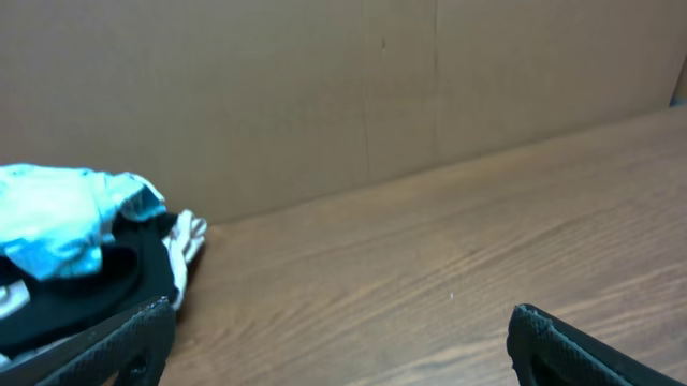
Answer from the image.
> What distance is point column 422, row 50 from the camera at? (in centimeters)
59.1 cm.
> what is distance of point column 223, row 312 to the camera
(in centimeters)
42.8 cm.
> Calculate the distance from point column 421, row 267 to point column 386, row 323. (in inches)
3.9 in.
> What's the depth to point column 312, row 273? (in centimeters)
46.8 cm.
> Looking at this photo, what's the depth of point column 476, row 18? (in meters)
0.599 m.
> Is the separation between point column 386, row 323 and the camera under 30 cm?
No.
